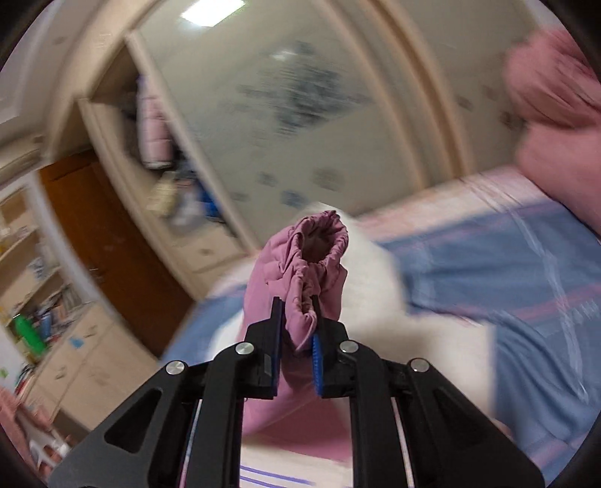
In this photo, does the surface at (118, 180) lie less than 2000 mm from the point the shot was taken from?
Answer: yes
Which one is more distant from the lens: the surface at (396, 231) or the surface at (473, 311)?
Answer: the surface at (396, 231)
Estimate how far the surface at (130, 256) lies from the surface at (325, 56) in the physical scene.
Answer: 2116 mm
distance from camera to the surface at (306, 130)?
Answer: 788 mm
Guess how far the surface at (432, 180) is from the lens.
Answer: 798 mm
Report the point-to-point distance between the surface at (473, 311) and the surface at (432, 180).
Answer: 662 mm
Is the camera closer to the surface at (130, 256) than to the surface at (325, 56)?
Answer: no
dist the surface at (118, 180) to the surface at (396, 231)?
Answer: 1451 mm
